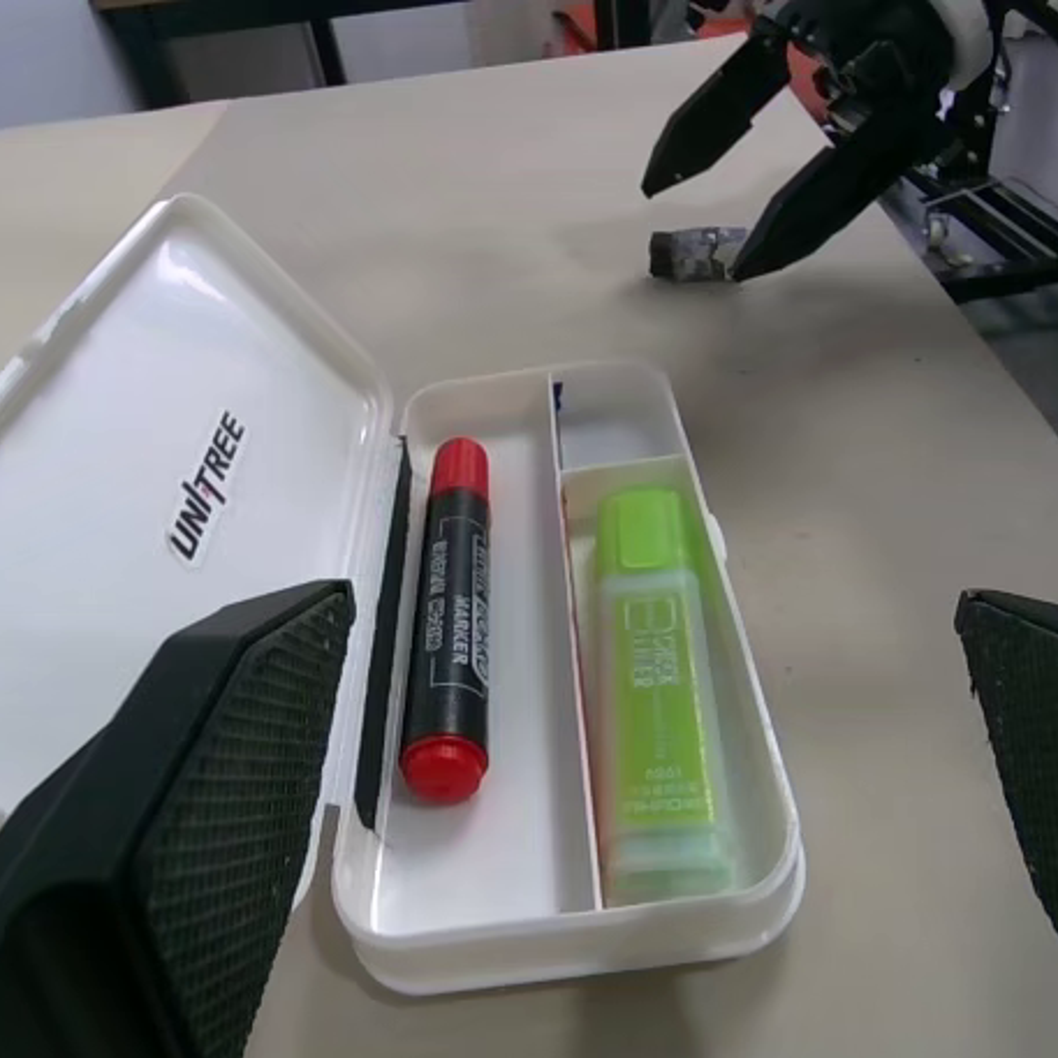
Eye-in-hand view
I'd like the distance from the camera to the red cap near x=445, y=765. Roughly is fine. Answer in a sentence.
The red cap near x=445, y=765 appears at a camera distance of 19 cm.

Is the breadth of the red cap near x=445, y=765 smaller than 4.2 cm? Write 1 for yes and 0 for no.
1

